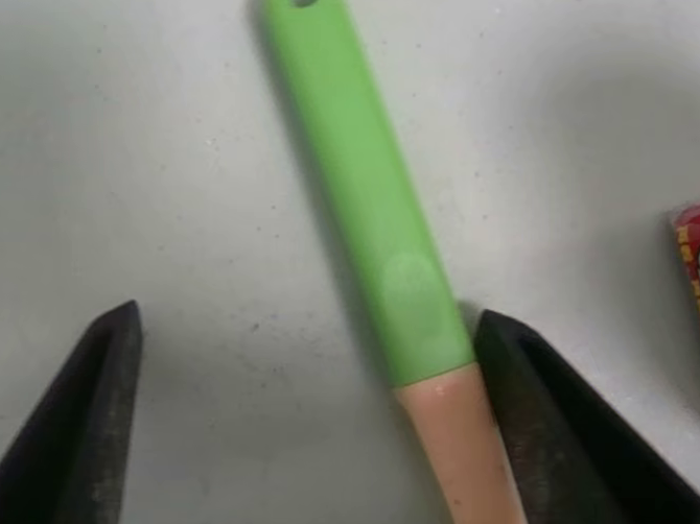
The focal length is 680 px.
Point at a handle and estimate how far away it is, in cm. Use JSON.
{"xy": [317, 46], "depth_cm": 11.9}
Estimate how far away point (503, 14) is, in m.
0.127
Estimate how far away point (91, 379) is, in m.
0.105
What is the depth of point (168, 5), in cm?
12.8
